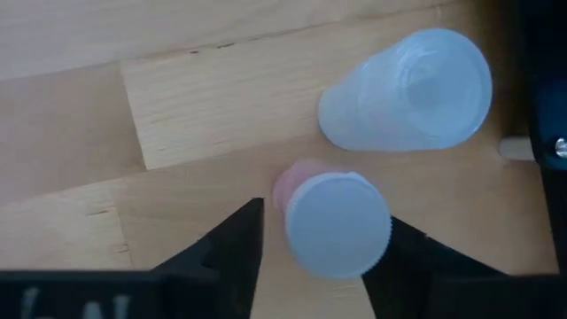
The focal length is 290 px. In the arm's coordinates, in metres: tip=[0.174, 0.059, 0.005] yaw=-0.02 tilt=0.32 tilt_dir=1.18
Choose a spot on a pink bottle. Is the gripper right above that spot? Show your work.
Pink bottle: pixel (337, 221)
Spot straight below the gripper: (311, 207)
Error right in the picture: about -0.002 m
Error up in the picture: about 0.006 m (as if seen from straight overhead; perspective puts the point's pixel below the landing spot)
Picture right, in the arm's axes = (cos(yaw), sin(yaw)) = (cos(-0.02), sin(-0.02)) = (1.000, -0.020)
Picture up, in the arm's axes = (-sin(yaw), cos(yaw)) = (0.020, 1.000)
Move = error right * picture right + error up * picture up = -0.002 * (1.000, -0.020) + 0.006 * (0.020, 1.000) = (-0.002, 0.006) m
Goal = tip + move = (0.174, 0.059) + (-0.002, 0.006) = (0.172, 0.065) m
Distance to move = sqrt((-0.002)^2 + 0.006^2) = 0.006 m
Lined up (within 0.02 m)? 0.006 < 0.02, so yes
